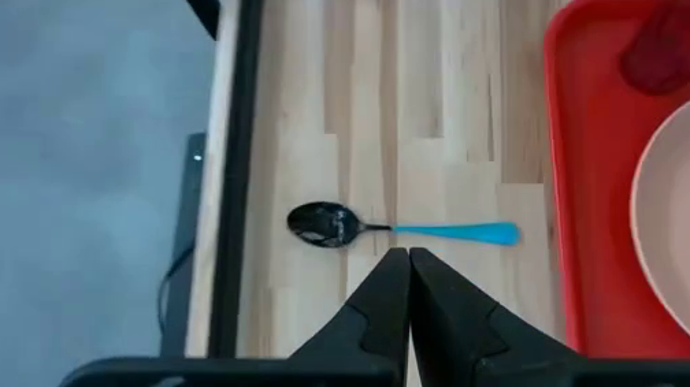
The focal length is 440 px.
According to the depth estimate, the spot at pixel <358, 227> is sixteen inches from the camera.
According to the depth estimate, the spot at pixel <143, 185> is fifty-four inches from the camera.
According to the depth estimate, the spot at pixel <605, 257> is fifteen inches from the camera.
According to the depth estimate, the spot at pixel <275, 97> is eighteen inches from the camera.
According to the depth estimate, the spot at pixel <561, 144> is fifteen inches from the camera.
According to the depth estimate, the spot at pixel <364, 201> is sixteen inches from the camera.
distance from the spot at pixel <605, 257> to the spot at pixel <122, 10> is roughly sixty-six inches
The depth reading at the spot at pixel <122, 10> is sixty-one inches.
